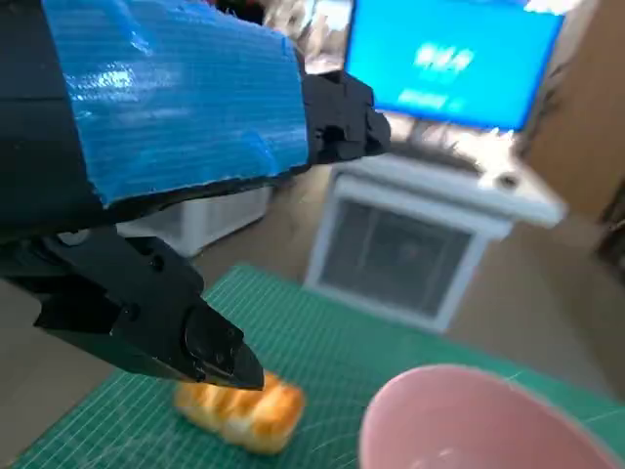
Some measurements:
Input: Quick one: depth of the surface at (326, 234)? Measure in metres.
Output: 1.438 m
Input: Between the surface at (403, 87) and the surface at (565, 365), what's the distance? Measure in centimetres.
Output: 131.7 cm
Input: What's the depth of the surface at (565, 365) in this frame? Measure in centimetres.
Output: 155.1 cm
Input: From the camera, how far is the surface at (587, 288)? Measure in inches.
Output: 86.8 in
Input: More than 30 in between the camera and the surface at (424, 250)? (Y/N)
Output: Y
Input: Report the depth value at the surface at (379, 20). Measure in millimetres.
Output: 1012 mm
